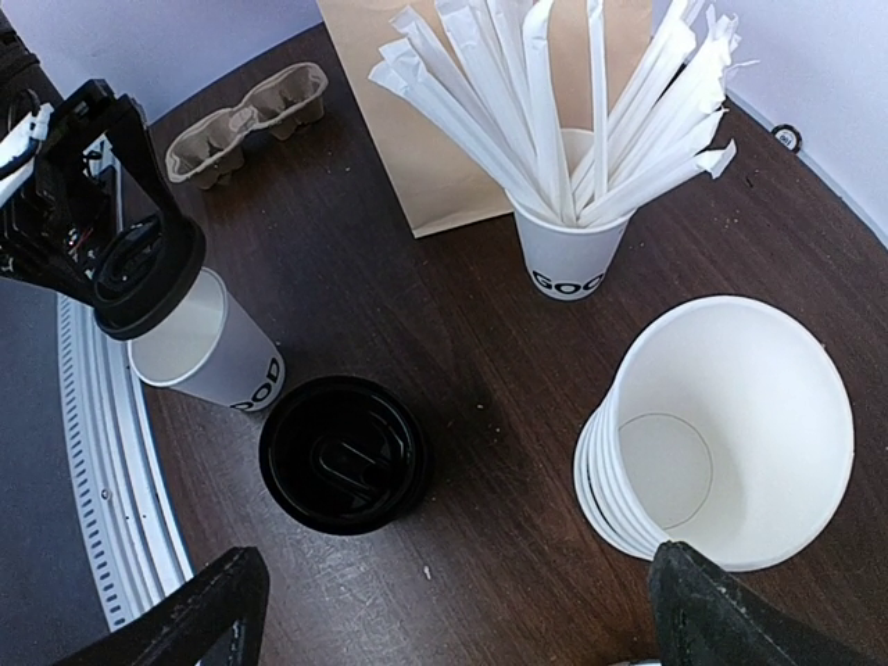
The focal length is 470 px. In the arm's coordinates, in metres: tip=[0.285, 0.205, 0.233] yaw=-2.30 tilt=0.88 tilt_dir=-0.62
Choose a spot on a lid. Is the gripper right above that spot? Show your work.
Lid: pixel (343, 451)
Where the gripper would land: (503, 556)
Error right in the picture ≈ -0.084 m
Error up in the picture ≈ 0.059 m
Picture right, in the arm's axes = (cos(yaw), sin(yaw)) = (cos(-2.30), sin(-2.30)) = (-0.666, -0.746)
Picture up, in the arm's axes = (-sin(yaw), cos(yaw)) = (0.746, -0.666)
Move = error right × picture right + error up × picture up = -0.084 × (-0.666, -0.746) + 0.059 × (0.746, -0.666) = (0.100, 0.023) m
Goal = tip + move = (0.285, 0.205) + (0.100, 0.023) = (0.385, 0.228) m
Length of the move = √(0.100² + 0.023²) = 0.103 m
Lined up (within 0.02 m)? 0.103 ≥ 0.02, so no
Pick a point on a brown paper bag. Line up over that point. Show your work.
Brown paper bag: pixel (446, 193)
Where the gripper would land: (503, 556)
Error right in the picture ≈ -0.030 m
Error up in the picture ≈ 0.269 m
Picture right, in the arm's axes = (cos(yaw), sin(yaw)) = (cos(-2.30), sin(-2.30)) = (-0.666, -0.746)
Picture up, in the arm's axes = (-sin(yaw), cos(yaw)) = (0.746, -0.666)
Move = error right × picture right + error up × picture up = -0.030 × (-0.666, -0.746) + 0.269 × (0.746, -0.666) = (0.221, -0.157) m
Goal = tip + move = (0.285, 0.205) + (0.221, -0.157) = (0.506, 0.048) m
Length of the move = √(0.221² + (-0.157)²) = 0.271 m
Already lined up (within 0.02 m)? 0.271 ≥ 0.02, so no
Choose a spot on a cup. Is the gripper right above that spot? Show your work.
Cup: pixel (208, 353)
Where the gripper would land: (503, 556)
Error right in the picture ≈ -0.169 m
Error up in the picture ≈ 0.114 m
Picture right, in the arm's axes = (cos(yaw), sin(yaw)) = (cos(-2.30), sin(-2.30)) = (-0.666, -0.746)
Picture up, in the arm's axes = (-sin(yaw), cos(yaw)) = (0.746, -0.666)
Move = error right × picture right + error up × picture up = -0.169 × (-0.666, -0.746) + 0.114 × (0.746, -0.666) = (0.198, 0.050) m
Goal = tip + move = (0.285, 0.205) + (0.198, 0.050) = (0.483, 0.255) m
Length of the move = √(0.198² + 0.050²) = 0.204 m
Lined up (within 0.02 m)? 0.204 ≥ 0.02, so no
